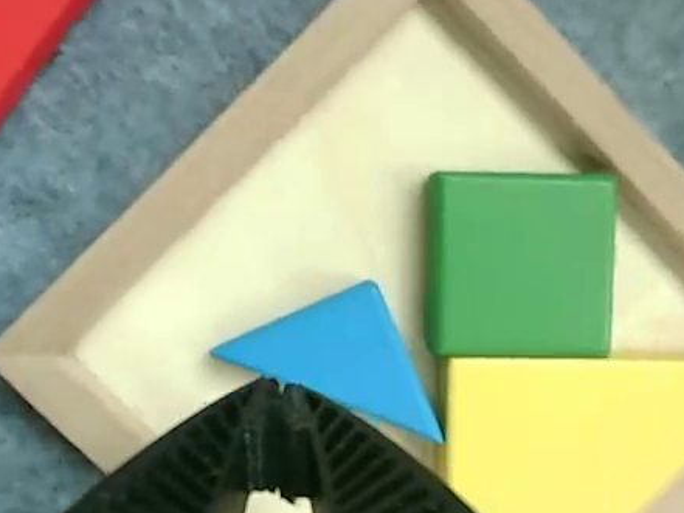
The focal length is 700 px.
Question: The tray @ (221,152) to the green square @ (521,267), how far (centimetres)? A rough figure will do. Leave out the unit.
Answer: 6

Question: Tell me the distance from the viewpoint to the green square @ (521,267). (in centimetres) A rough figure will do. Leave out the unit.
Answer: 13

Question: What's the spatial distance between the light blue triangle @ (337,352) and the spot at pixel (663,271) (centimetres)? A rough figure will do. Leave out the unit.
Answer: 7

Question: How far are the spot at pixel (399,143) and the spot at pixel (427,444) from each other (centimetres)? A rough figure will do. Leave out the unit.
Answer: 6

Question: the spot at pixel (27,482) vs the spot at pixel (273,383), which is further away
Answer: spot at pixel (27,482)

Question: What's the depth to the light blue triangle @ (337,352) (centimetres)? A rough figure will do. Leave out the unit.
Answer: 13

